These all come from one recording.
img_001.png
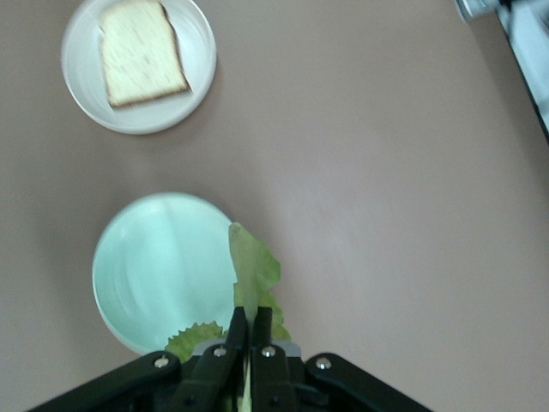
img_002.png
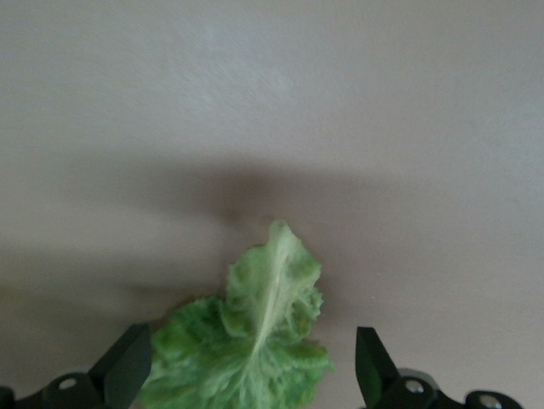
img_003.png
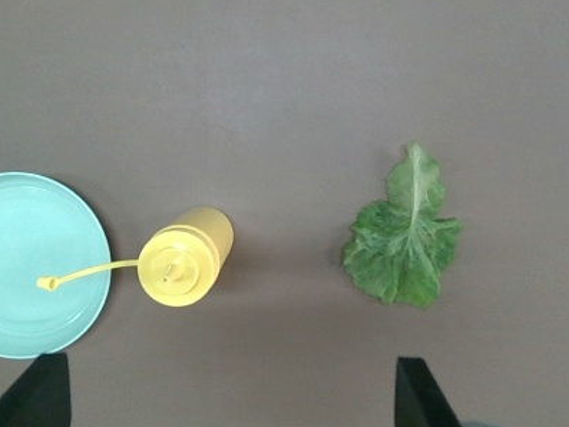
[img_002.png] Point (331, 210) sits 220 millimetres from the camera.
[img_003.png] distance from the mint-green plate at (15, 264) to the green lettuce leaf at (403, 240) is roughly 416 millimetres
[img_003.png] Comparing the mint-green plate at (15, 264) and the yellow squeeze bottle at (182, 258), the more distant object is the mint-green plate.
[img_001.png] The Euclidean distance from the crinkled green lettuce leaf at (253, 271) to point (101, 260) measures 326 millimetres.
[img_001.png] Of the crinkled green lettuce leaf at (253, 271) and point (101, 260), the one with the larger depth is point (101, 260).
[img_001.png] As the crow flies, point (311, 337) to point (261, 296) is 287 millimetres.
